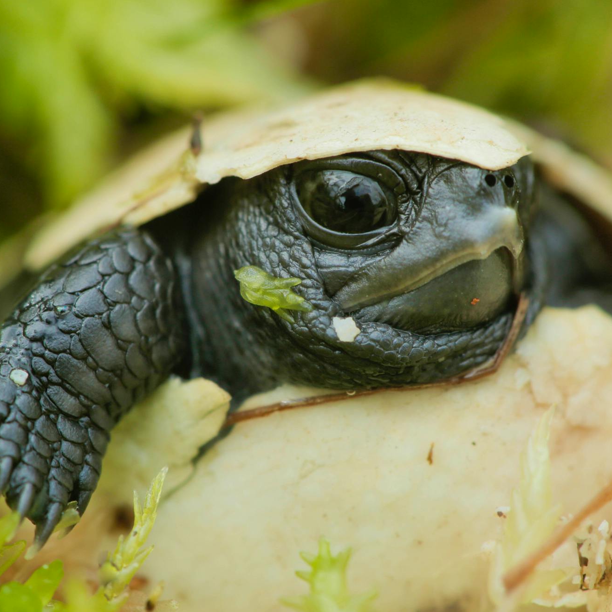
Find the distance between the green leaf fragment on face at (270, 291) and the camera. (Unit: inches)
1.4 inches
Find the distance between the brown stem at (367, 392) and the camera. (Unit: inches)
1.5 inches
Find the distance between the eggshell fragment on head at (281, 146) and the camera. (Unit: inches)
1.4 inches
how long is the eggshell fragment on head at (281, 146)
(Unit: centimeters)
1.5 centimeters
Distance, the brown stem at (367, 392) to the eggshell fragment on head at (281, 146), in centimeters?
0.8 centimeters
